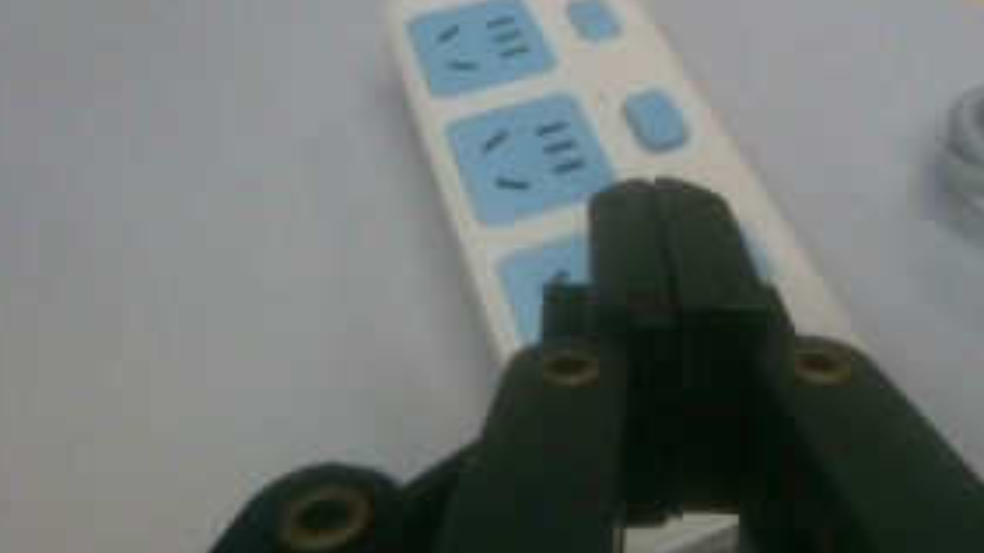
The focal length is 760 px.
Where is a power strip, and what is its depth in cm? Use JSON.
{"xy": [555, 99], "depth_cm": 19.5}
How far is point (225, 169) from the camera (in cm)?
21.7
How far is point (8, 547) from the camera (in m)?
0.16
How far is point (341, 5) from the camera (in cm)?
26.1
